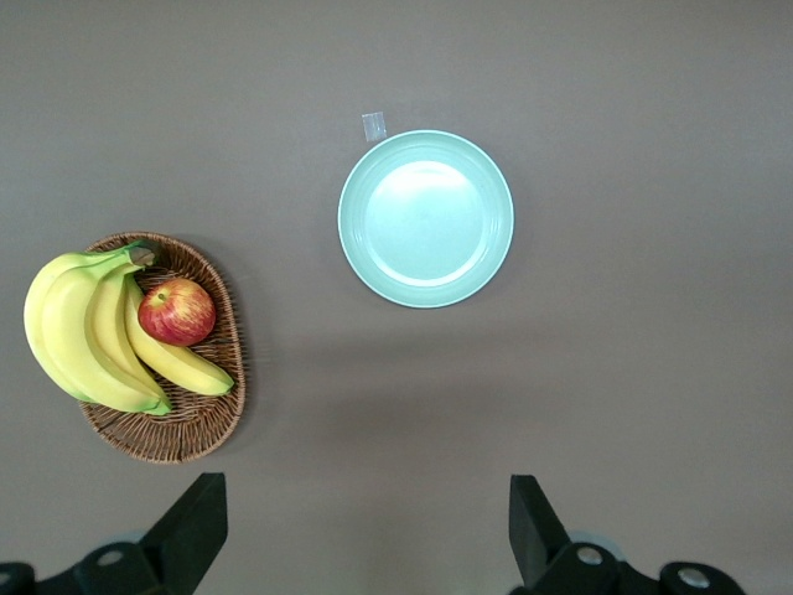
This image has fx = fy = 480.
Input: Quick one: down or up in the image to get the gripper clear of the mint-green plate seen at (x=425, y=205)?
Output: Down
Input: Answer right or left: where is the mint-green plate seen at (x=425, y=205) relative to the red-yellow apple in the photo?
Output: Right
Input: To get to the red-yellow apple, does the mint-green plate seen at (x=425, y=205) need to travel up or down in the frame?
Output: Down
